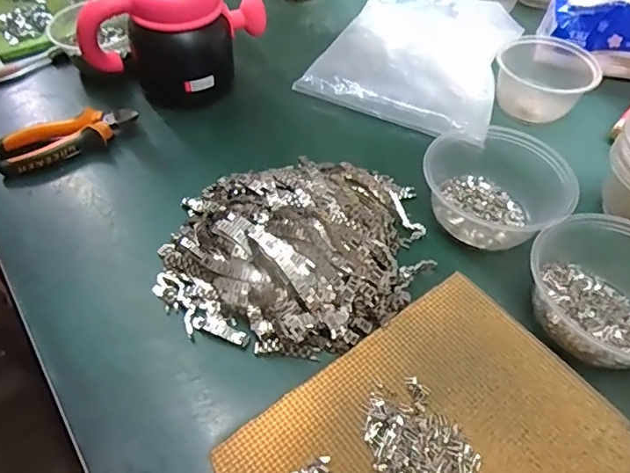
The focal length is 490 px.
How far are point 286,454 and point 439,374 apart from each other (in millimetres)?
135

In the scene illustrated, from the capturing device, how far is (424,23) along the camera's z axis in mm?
677

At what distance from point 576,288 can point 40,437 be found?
1067 mm

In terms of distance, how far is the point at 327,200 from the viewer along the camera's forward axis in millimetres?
435

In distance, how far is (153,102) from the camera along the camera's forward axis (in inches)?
23.14

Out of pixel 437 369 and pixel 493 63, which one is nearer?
pixel 437 369

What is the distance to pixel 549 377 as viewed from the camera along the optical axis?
394 millimetres

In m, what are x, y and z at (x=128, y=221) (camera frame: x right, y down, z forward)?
(-0.187, -0.014, 0.486)

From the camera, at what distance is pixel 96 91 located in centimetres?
62.2

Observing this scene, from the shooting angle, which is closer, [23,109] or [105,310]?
[105,310]

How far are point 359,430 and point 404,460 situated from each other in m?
0.04

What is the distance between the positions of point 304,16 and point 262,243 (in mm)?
472

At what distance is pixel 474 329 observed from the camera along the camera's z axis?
41.9cm

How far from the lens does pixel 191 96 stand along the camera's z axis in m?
0.57

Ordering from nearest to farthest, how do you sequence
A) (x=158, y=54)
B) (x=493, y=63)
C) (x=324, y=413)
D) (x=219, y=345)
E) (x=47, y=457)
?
(x=324, y=413) < (x=219, y=345) < (x=158, y=54) < (x=493, y=63) < (x=47, y=457)

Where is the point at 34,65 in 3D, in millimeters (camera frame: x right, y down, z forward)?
(-367, -223, 630)

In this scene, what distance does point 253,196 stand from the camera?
0.45m

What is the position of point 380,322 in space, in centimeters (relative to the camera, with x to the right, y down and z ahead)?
(5.4, 7.2, 41.5)

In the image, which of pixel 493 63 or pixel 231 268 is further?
pixel 493 63

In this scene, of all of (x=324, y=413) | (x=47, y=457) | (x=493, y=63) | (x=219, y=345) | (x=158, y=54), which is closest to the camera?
(x=324, y=413)

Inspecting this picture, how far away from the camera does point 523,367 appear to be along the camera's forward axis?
0.40m

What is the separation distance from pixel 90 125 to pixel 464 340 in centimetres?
43.6

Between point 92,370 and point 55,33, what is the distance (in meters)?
0.44
